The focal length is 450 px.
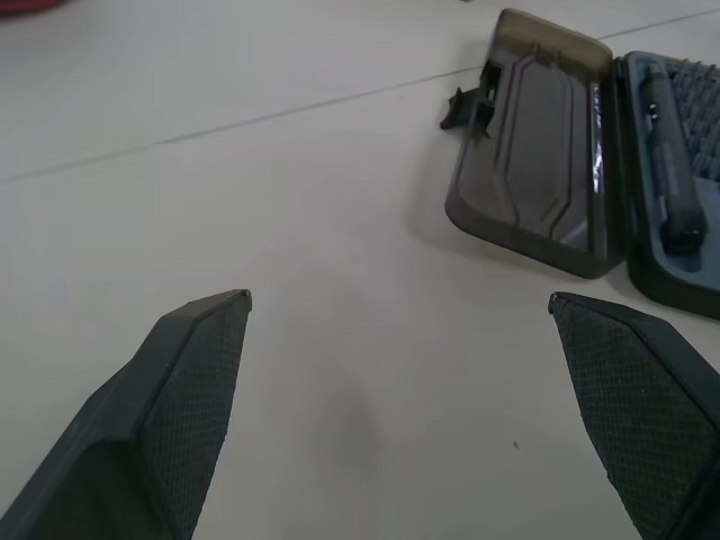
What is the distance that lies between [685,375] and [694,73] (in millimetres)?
308

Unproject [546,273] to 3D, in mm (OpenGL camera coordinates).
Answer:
(86, -1, -206)

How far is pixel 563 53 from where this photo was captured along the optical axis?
30.0 centimetres

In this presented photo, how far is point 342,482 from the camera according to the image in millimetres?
132

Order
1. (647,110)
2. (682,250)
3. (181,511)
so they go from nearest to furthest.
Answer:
(181,511)
(682,250)
(647,110)

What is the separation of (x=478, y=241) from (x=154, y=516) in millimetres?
182

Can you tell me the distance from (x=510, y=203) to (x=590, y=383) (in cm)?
14.7

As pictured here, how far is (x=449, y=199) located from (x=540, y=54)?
16.7 cm

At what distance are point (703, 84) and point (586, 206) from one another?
0.143 meters

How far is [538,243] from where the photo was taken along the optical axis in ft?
0.655

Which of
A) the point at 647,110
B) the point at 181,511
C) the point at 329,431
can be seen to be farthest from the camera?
the point at 647,110

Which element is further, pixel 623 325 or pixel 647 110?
pixel 647 110

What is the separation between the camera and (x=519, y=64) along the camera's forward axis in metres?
0.294

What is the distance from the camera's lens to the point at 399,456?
142 mm

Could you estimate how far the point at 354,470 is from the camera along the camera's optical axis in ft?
0.446

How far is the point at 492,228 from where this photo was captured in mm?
201

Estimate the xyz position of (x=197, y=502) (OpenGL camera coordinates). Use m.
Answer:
(-0.026, -0.037, -0.070)

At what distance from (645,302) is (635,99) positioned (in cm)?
13.5

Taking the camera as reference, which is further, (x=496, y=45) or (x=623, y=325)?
(x=496, y=45)

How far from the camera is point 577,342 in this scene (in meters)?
0.091

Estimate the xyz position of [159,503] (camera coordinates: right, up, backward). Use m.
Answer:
(-0.028, -0.032, -0.060)

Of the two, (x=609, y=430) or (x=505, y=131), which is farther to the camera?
(x=505, y=131)

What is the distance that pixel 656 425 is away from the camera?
0.215 ft
